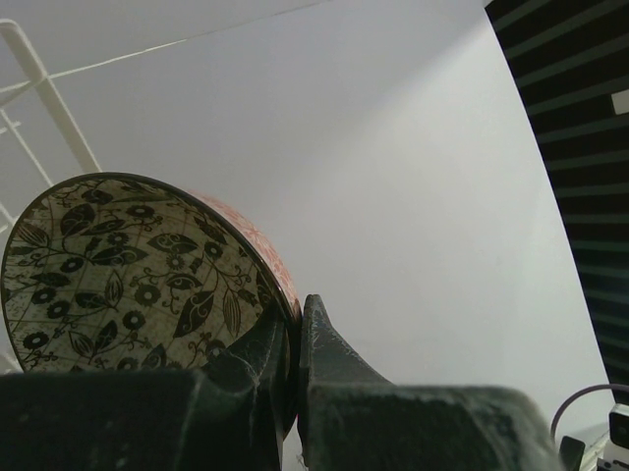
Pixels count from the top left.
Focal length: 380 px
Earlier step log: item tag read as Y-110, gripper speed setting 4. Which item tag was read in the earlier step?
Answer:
The item tag read in the earlier step was Y-110.
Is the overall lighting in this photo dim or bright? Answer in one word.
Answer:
Dim
depth from camera for point (164, 78)
Use meters.
Answer:
0.52 meters
I need the actual distance from point (352, 151) to the bowl at (127, 265), not the on-screen one. Use meters.
Answer:
0.51 meters
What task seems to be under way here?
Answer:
The gripper seems to be moving a patterned bowl to or from a white wire rack.
the bowl at (127, 265) or point (352, 151) nearer to camera
Answer:
the bowl at (127, 265)
Depth ordering question: point (220, 51) in front of point (514, 56) relative to the camera? Reply YES or NO.
Answer:
YES
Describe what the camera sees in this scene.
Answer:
A dark gripper at the bottom of the view is holding a bowl by its rim, and the bowl is patterned with flowers and leaves. Behind it is a plain pale surface, with white wire bars at the left and a dark striped area at the right.
